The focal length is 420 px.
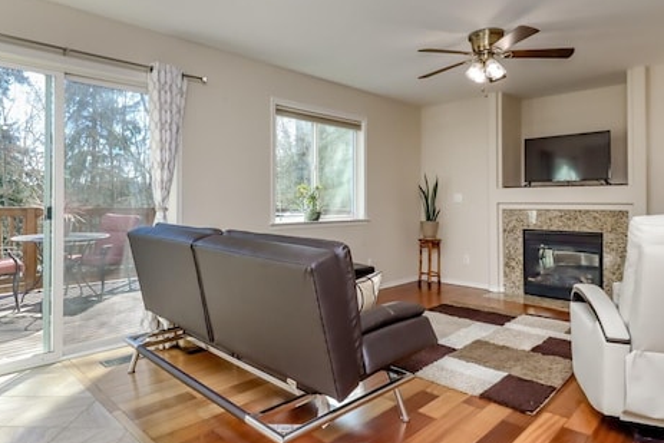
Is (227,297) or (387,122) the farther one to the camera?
(387,122)

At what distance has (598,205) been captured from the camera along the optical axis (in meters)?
4.82

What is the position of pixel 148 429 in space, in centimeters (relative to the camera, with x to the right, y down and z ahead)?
(-94, 105, 214)

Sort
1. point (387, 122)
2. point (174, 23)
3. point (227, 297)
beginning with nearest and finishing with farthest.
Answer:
1. point (227, 297)
2. point (174, 23)
3. point (387, 122)

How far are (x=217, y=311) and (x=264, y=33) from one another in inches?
94.4

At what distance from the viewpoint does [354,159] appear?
5.42m

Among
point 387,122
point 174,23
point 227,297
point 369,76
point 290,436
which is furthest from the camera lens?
point 387,122

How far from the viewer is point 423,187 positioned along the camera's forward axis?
6301 millimetres

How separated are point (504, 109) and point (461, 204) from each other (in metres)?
1.37

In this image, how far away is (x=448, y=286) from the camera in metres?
5.93

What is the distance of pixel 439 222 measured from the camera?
242 inches

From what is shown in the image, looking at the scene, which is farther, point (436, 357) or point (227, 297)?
point (436, 357)

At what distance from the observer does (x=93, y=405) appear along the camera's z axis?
238 centimetres

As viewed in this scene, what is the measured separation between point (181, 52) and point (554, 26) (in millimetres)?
3107

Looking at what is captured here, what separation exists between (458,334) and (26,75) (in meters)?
3.92

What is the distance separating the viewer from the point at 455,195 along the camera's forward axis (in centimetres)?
597

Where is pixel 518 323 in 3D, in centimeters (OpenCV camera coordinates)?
(176, 95, 413)

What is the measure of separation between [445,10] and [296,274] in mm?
2463

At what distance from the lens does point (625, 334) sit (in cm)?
207

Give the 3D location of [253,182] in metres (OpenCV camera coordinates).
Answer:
(-0.79, -0.39, 4.11)

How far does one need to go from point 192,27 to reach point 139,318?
2.46 meters

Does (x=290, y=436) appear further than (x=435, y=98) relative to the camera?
No

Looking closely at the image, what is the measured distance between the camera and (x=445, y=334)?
373cm
